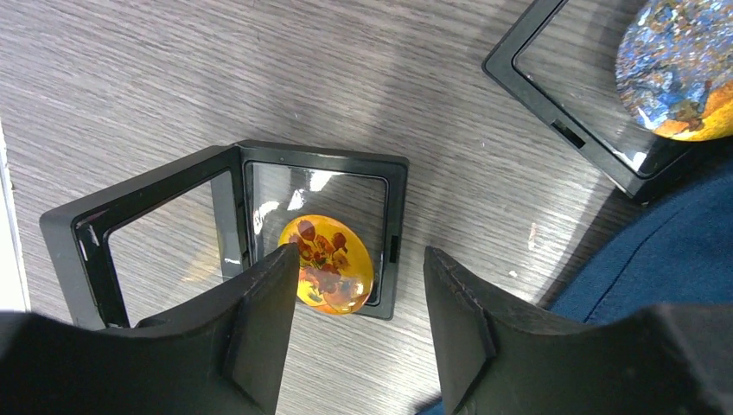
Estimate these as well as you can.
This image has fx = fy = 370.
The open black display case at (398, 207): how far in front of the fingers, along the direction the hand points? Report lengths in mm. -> The open black display case at (398, 207): 10 mm.
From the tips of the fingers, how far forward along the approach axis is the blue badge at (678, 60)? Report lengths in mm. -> About 9 mm, forward only.
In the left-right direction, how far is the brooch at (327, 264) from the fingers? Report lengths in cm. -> From here, 1.2 cm to the left.
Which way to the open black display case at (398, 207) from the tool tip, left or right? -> Hmm, right.
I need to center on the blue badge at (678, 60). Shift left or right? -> Right, no doubt.
